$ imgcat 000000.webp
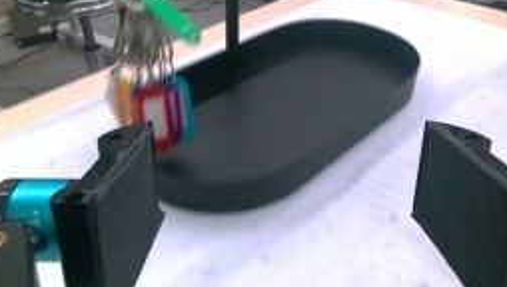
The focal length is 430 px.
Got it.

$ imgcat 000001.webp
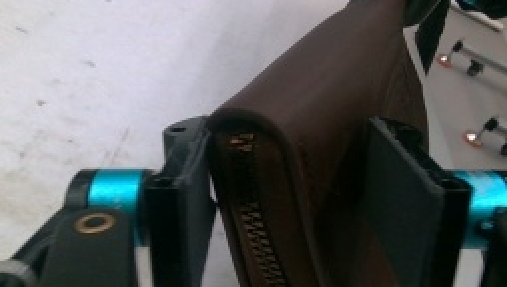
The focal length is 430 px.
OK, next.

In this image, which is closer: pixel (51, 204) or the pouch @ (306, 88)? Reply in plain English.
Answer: Between pixel (51, 204) and the pouch @ (306, 88), the one that comes first in depth is the pouch @ (306, 88).
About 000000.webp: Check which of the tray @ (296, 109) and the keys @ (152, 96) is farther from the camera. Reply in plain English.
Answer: Of the tray @ (296, 109) and the keys @ (152, 96), the more remote from the camera is the tray.
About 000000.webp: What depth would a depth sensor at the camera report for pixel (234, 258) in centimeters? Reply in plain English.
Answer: Seen from the camera, pixel (234, 258) lies at a depth of 25.8 cm.
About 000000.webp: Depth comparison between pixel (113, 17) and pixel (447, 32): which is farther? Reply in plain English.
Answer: Measured from the camera, the farther of pixel (113, 17) and pixel (447, 32) is pixel (113, 17).
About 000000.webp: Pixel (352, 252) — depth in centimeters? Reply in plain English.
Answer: Pixel (352, 252) sits 26.1 cm from the camera.
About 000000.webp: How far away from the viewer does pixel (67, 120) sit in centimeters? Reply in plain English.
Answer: The camera sees pixel (67, 120) at a depth of 37.3 cm.
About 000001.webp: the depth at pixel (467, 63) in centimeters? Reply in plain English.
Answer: Pixel (467, 63) is at a depth of 237.8 cm.
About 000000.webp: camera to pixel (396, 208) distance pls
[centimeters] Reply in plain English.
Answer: The estimated depth of pixel (396, 208) from the camera is 28.9 cm.
